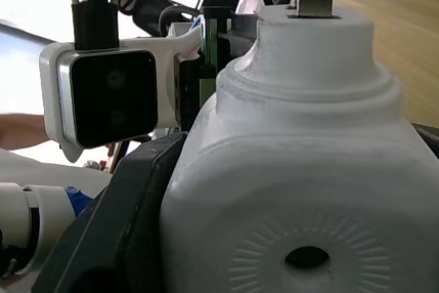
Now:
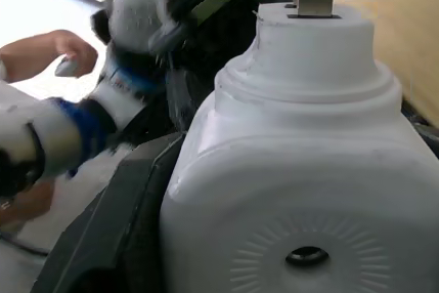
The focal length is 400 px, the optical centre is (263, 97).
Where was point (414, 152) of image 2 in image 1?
on the gripper
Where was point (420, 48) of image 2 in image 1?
[390, 69]
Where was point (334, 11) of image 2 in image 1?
on the gripper
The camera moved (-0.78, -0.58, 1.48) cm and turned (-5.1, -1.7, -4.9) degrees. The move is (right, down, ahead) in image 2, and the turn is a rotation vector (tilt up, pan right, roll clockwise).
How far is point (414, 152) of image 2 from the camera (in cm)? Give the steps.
Same point in image 1: it moves with the camera, so can't triangulate
Estimated depth ≈ 6.8 cm
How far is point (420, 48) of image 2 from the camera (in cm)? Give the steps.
Same point in image 1: (390, 69)
Lens distortion: small
Corrected for the turn = (390, 69) rotated by (5.1, 1.7, 4.9) degrees = (408, 44)
Parallax in x = 408 − 420 = -12 px
Pixels from centre = 408 − 263 = 145 px
Depth = (focal length × move right − pixels from centre × move ahead) / parallax = (400 × (-0.78) − 145 × 1.48) / (-12) = (-312 − 214.6) / (-12) = -526.6 / (-12) = 43.9 cm
